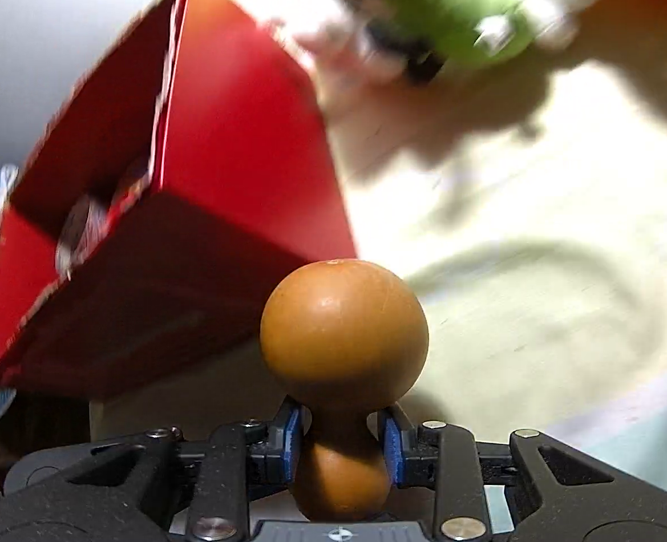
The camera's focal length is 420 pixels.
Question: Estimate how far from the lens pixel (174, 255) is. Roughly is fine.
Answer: 17 cm

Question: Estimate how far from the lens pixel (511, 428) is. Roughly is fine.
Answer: 17 cm

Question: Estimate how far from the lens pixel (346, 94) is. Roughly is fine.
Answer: 29 cm

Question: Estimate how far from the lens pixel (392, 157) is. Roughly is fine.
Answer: 25 cm

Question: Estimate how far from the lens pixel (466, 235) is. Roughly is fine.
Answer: 21 cm

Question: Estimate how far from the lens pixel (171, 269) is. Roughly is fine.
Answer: 18 cm

